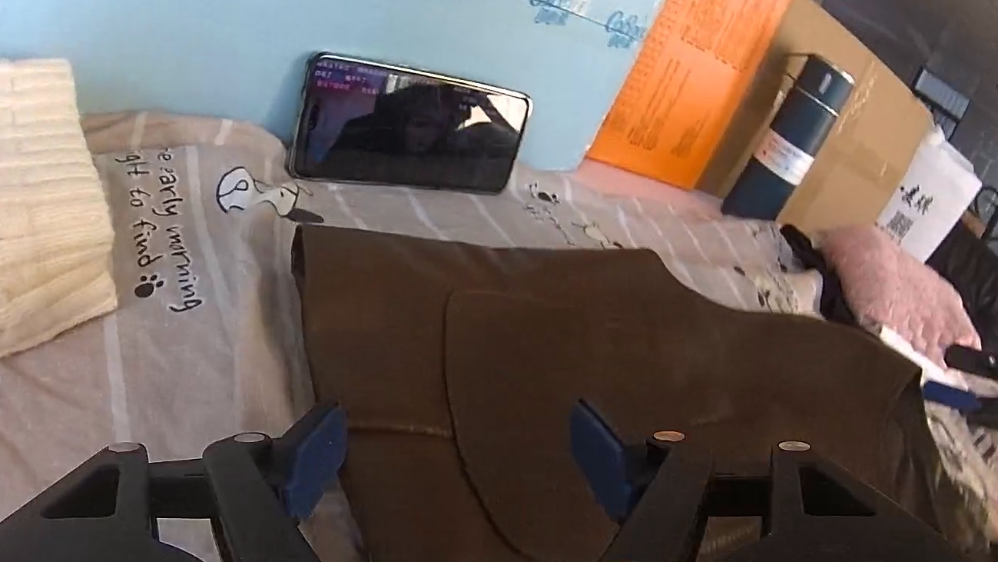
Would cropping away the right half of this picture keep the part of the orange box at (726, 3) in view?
no
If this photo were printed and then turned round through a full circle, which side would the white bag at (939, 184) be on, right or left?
right
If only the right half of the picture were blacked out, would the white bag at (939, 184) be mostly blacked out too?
yes
